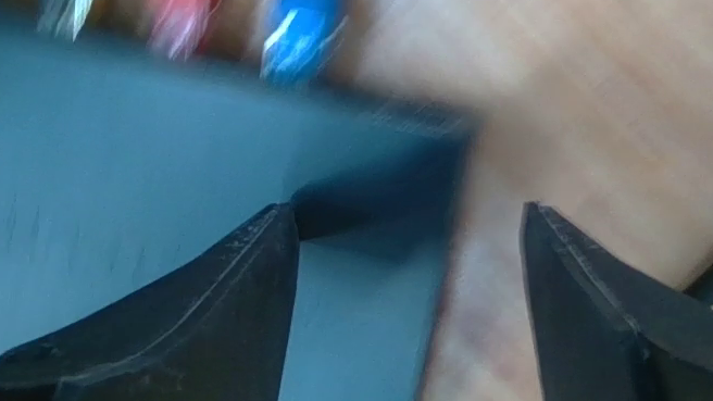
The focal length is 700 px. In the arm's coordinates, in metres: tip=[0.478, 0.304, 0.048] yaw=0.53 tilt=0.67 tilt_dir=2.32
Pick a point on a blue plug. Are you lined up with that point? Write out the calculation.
Blue plug: at (299, 27)
Where the gripper would land, going straight down: (409, 217)
Gap right in the image ~ -0.024 m
Gap up in the image ~ 0.040 m
Image right, in the arm's axes = (cos(yaw), sin(yaw)) = (cos(0.53), sin(0.53)) = (0.863, 0.506)
Image up, in the arm's axes = (-sin(yaw), cos(yaw)) = (-0.506, 0.863)
Move = gap right * image right + gap up * image up = -0.024 * (0.863, 0.506) + 0.040 * (-0.506, 0.863) = (-0.041, 0.022) m
Target = tip + move = (0.478, 0.304) + (-0.041, 0.022) = (0.437, 0.326) m
Length of the move = sqrt((-0.041)**2 + 0.022**2) = 0.047 m
Lined up (within 0.02 m)? 0.047 >= 0.02, so no
